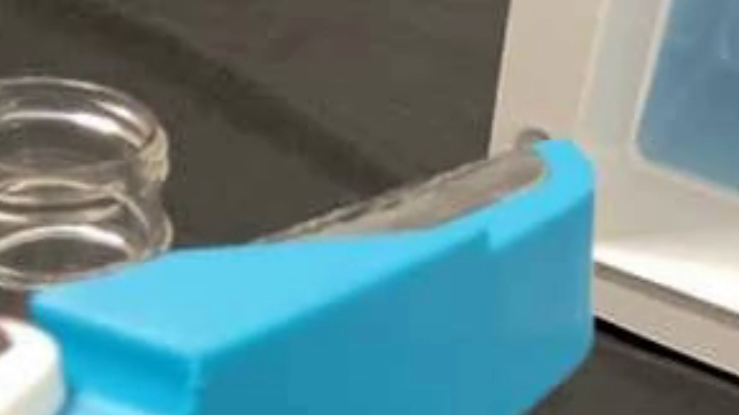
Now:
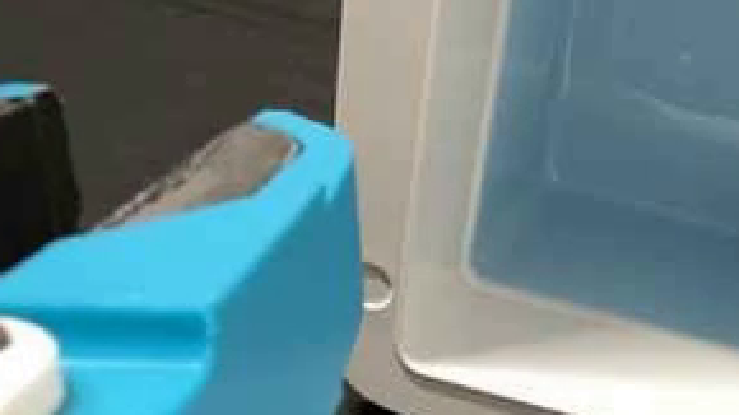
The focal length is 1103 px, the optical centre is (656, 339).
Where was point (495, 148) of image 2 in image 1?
[673, 15]
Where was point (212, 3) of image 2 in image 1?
out of view
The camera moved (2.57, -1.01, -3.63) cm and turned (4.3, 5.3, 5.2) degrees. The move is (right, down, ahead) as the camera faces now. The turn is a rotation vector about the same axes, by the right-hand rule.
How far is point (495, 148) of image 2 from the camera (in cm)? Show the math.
Same point in image 1: (673, 15)
Lens distortion: small
Corrected for the turn = (673, 15) rotated by (-4.3, -5.3, -5.2) degrees = (546, 106)
Disparity in x = 546 - 495 = 51 px
Pixels from centre = 546 - 656 = -110 px
Depth = (focal length × move right - pixels from centre × move ahead) / disparity = (1103 × 2.57 - (-110) × (-3.63)) / 51 = (2834.71 - 399.3) / 51 = 2435.41 / 51 = 47.8 cm
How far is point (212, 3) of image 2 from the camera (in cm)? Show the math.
Same point in image 1: out of view, so can't triangulate
Depth ≈ 81.5 cm
